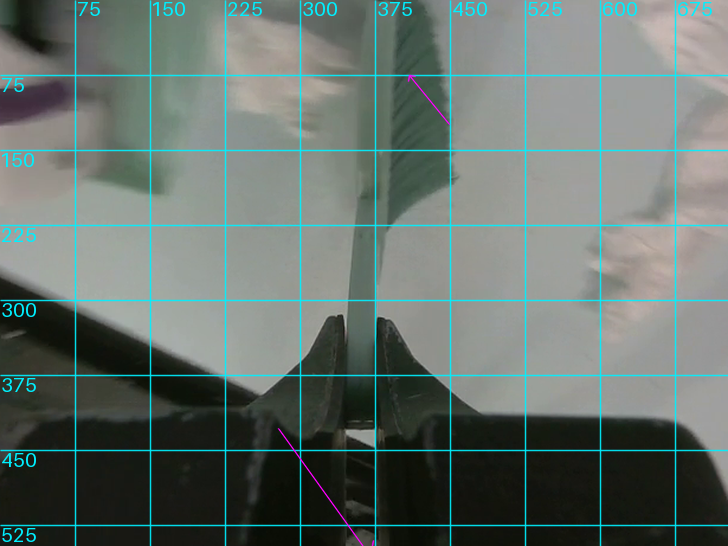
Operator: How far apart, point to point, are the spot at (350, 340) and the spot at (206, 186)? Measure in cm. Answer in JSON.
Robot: {"estimate_cm": 18.0}
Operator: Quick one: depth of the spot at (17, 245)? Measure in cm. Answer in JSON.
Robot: {"estimate_cm": 28.0}
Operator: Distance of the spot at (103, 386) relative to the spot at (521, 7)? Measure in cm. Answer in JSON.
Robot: {"estimate_cm": 35.9}
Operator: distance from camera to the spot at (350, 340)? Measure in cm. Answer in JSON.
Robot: {"estimate_cm": 11.8}
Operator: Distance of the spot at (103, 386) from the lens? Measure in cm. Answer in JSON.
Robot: {"estimate_cm": 33.7}
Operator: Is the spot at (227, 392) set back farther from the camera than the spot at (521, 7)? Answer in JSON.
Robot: {"estimate": true}
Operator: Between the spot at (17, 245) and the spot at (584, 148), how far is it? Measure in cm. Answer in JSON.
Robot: {"estimate_cm": 33.8}
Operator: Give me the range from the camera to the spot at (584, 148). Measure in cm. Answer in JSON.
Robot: {"estimate_cm": 25.4}
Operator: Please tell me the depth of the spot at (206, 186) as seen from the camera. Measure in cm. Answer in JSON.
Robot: {"estimate_cm": 26.2}
